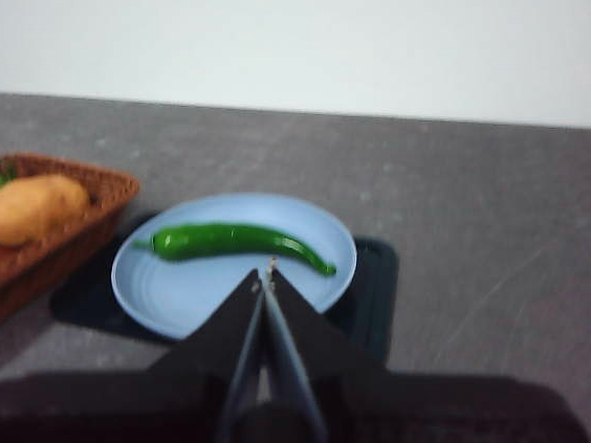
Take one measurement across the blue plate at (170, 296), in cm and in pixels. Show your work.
Actual size ≈ 19.4 cm
Edge pixels: (113, 283), (351, 237)
Size in pixels = √((351 − 113)² + (283 − 237)²) = 242 px
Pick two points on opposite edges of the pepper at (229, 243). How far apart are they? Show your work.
Actual size ≈ 14.4 cm
Edge pixels: (151, 236), (315, 252)
Size in pixels = √((315 − 151)² + (252 − 236)²) = 165 px
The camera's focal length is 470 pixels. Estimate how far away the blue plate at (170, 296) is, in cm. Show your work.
Depth = focal length × actual size / size in pixels = 470 × 19.4 / 242 = 37.7 cm
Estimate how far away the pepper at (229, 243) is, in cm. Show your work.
Depth = focal length × actual size / size in pixels = 470 × 14.4 / 165 = 41.0 cm
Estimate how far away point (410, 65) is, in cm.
69.8
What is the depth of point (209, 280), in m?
0.40
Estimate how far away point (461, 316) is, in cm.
35.6
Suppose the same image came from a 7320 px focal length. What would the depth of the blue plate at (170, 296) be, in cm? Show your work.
Depth = focal length × actual size / size in pixels = 7320 × 19.4 / 242 = 586.8 cm
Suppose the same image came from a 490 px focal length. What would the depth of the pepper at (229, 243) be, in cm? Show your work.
Depth = focal length × actual size / size in pixels = 490 × 14.4 / 165 = 42.8 cm
